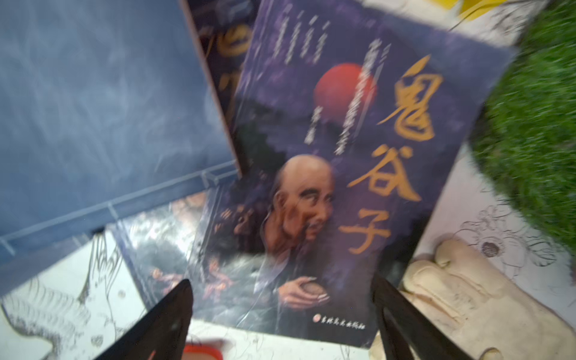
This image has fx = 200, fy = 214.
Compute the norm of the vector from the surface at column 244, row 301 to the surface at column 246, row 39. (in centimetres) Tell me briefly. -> Just about 16.1cm.
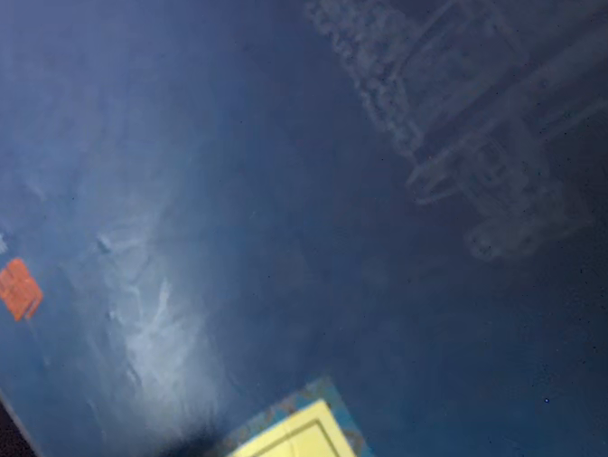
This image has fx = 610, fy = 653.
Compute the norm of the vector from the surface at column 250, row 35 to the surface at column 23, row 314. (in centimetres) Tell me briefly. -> Just about 5.4cm.
